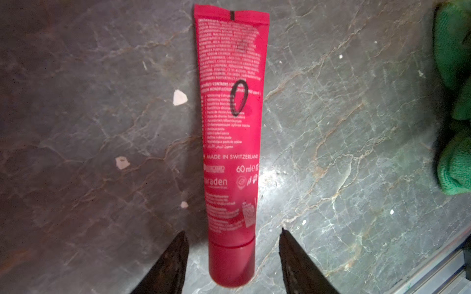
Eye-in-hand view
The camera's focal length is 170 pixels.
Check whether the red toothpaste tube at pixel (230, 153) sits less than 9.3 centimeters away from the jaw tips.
yes
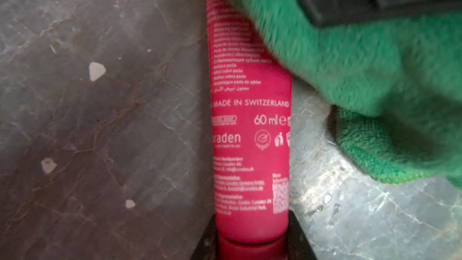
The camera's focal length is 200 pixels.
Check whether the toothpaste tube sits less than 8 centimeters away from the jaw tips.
yes
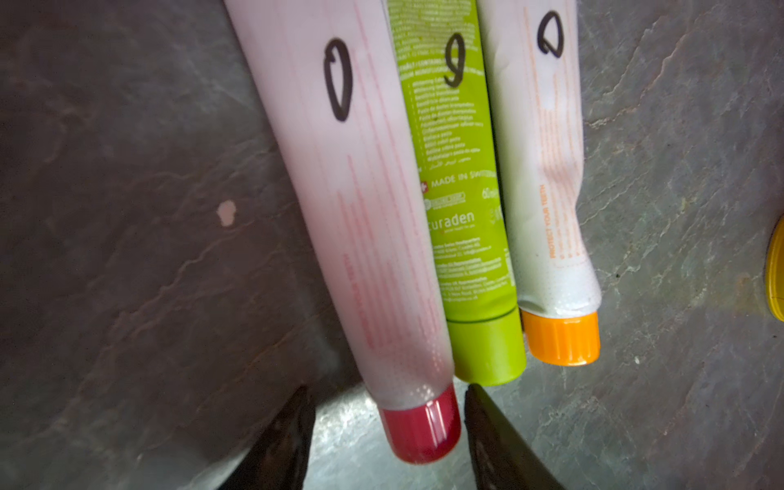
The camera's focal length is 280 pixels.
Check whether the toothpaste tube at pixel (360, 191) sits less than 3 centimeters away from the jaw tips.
no
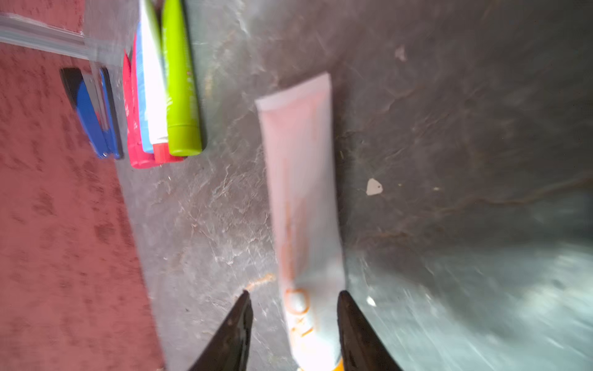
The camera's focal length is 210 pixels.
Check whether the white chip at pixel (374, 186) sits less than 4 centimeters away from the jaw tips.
no
